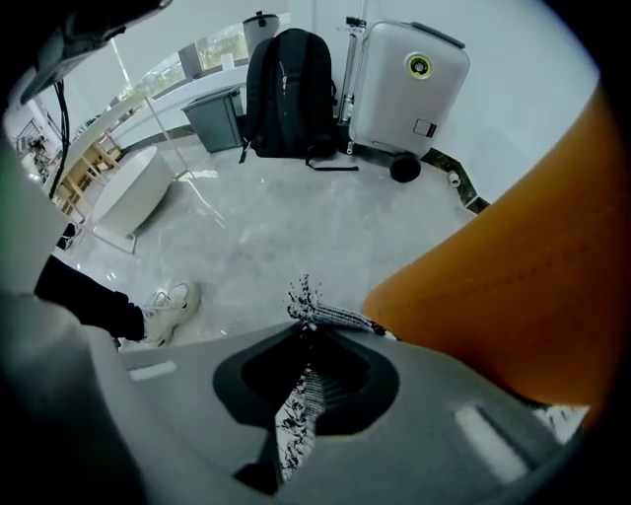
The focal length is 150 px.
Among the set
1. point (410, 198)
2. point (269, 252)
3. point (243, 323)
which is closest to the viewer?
point (243, 323)

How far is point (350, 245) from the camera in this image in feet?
1.38

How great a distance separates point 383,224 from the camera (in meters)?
0.45

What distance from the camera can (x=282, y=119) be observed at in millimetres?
419

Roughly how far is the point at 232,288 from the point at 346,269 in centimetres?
31.3

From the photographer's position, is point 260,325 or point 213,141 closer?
point 260,325

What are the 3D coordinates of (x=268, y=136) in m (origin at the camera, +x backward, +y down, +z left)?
(-0.485, -0.445, 0.181)

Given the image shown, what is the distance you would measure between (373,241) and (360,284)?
139mm

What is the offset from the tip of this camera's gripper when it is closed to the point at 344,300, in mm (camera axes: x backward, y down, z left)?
(-257, 74, -82)

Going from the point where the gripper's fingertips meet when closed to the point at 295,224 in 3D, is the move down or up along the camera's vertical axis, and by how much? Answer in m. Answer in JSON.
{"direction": "up", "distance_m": 0.132}

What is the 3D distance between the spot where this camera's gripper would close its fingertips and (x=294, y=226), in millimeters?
360

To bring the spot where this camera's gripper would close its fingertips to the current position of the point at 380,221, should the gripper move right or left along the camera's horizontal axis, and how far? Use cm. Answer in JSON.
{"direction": "right", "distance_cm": 21.8}

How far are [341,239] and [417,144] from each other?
0.41m

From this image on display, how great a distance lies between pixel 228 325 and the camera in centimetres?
32.6

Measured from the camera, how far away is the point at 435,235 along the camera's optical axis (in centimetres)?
44.8

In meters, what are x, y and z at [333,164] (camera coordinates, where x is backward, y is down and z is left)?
(-0.547, -0.347, -0.075)

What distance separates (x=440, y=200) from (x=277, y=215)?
66.6 cm

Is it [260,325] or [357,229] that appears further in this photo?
[357,229]

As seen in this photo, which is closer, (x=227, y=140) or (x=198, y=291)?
(x=198, y=291)

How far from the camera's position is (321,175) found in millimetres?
522

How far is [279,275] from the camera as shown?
15.05 inches

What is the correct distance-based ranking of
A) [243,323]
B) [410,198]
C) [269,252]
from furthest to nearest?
[410,198] → [269,252] → [243,323]

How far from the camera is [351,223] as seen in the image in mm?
449

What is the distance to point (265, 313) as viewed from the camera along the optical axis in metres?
0.35

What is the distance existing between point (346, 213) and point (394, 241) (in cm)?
17.6

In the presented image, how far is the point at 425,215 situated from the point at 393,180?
18.6 cm

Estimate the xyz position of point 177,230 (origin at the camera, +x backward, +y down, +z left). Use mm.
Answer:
(-425, -73, 497)
